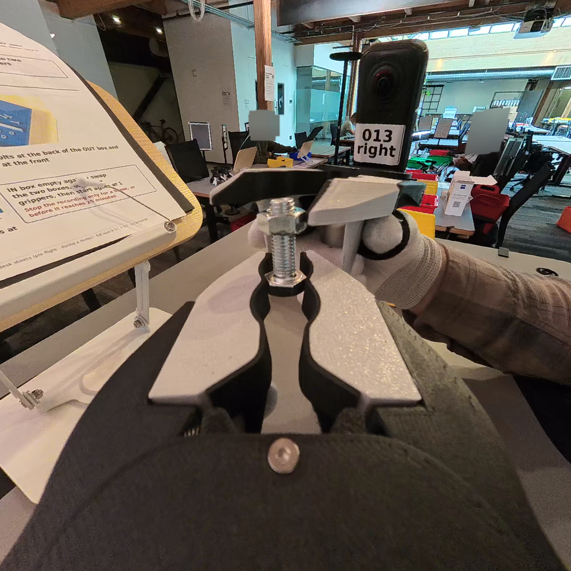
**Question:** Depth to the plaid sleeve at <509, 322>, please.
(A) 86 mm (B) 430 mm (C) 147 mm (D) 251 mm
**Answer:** D

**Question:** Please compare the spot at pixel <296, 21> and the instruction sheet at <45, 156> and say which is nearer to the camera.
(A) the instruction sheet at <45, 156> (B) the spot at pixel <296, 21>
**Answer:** A

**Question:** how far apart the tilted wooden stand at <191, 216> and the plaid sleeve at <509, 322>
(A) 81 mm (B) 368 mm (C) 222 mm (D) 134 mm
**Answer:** B

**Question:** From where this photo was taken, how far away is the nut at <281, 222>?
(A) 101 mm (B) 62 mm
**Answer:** A

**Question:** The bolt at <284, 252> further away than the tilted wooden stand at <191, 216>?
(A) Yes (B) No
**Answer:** B

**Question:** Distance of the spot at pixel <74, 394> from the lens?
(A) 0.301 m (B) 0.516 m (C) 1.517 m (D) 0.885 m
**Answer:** A

